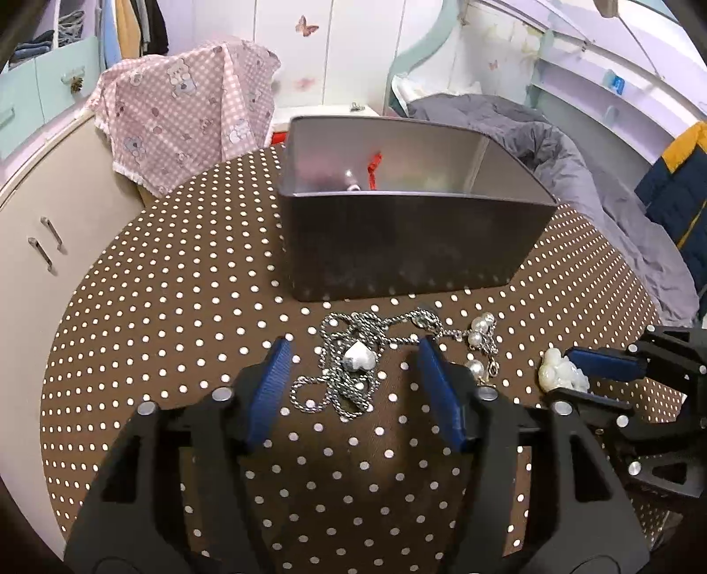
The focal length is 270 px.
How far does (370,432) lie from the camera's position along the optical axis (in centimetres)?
10.3

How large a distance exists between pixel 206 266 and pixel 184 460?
114mm

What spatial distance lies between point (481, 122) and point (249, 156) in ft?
3.930

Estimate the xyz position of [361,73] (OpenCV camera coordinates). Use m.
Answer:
(0.036, -1.138, 1.254)

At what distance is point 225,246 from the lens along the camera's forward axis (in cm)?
16.6

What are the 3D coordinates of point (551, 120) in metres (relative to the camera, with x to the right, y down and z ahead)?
(1.439, -1.121, 1.375)

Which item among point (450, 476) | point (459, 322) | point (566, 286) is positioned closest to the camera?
point (450, 476)

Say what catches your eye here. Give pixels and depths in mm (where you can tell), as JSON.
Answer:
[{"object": "dark open box", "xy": [411, 247], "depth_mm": 123}, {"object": "red cord", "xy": [372, 169]}, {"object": "tangled silver chain necklace", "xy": [349, 379]}, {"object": "white heart charm", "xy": [359, 356], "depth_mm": 121}, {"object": "pink checked cloth", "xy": [186, 111], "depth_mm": 605}]

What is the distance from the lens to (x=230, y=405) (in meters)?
0.070

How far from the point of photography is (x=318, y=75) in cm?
121.6

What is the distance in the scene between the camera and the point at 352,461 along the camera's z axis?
0.310 feet

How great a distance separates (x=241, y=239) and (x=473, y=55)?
1.912m

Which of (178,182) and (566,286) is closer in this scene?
(566,286)

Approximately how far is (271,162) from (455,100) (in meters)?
1.384

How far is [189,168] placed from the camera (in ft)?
2.430

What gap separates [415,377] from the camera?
0.122m

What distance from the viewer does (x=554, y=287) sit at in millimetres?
168

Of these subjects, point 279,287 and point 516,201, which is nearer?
point 516,201
